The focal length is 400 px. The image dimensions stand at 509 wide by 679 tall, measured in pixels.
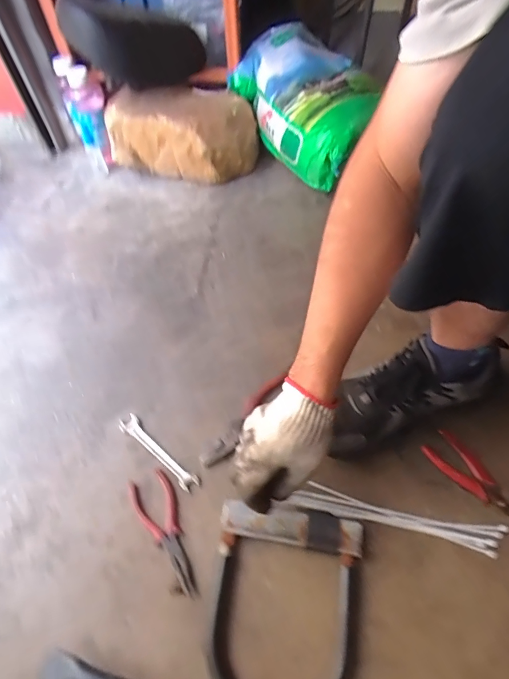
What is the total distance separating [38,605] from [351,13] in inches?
71.02

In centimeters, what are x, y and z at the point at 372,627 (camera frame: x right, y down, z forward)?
(12.6, 30.6, 43.0)

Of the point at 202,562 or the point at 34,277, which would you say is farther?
the point at 34,277

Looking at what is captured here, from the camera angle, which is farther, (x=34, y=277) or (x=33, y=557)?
(x=34, y=277)

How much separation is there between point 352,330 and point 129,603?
399 mm

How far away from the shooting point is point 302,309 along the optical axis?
702 mm

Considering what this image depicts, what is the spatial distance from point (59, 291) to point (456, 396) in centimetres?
67.8

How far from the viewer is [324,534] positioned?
0.471 metres

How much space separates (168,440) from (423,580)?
354 millimetres

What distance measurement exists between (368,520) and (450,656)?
144mm

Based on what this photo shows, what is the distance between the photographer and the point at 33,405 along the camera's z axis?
622 mm

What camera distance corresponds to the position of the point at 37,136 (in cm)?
106.9

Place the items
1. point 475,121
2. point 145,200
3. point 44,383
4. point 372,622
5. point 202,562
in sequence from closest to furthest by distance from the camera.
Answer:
point 475,121 < point 372,622 < point 202,562 < point 44,383 < point 145,200

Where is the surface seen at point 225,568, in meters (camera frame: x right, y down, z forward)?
(-0.033, 0.265, 0.468)

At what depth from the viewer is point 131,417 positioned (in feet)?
1.943

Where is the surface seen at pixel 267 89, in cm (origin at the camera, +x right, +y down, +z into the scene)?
(2.8, -54.0, 87.4)

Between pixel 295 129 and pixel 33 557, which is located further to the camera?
pixel 295 129

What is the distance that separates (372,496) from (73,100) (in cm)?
100.8

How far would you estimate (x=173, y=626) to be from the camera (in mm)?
451

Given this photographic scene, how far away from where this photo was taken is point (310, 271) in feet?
2.441

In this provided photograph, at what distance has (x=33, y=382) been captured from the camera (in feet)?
2.134

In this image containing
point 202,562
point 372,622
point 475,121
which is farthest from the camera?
point 202,562

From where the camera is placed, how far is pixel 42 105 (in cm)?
106.5
